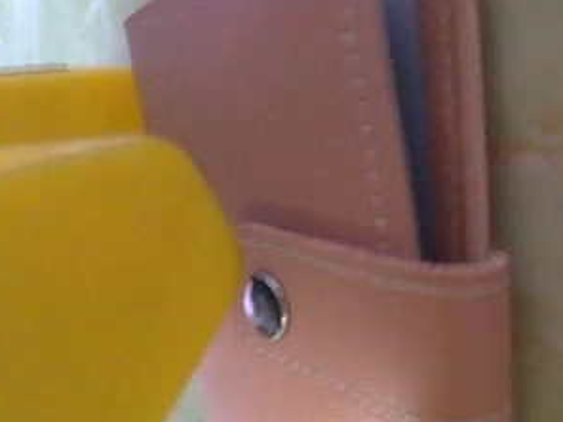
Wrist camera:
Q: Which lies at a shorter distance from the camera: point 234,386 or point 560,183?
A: Point 560,183.
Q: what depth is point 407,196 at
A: 8.9 centimetres.
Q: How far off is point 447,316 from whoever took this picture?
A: 8.5 centimetres.
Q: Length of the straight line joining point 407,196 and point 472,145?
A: 1.1 centimetres.
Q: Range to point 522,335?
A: 9.8 centimetres.
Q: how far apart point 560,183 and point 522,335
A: 2.3 centimetres.
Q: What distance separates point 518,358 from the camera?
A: 10.0 centimetres.
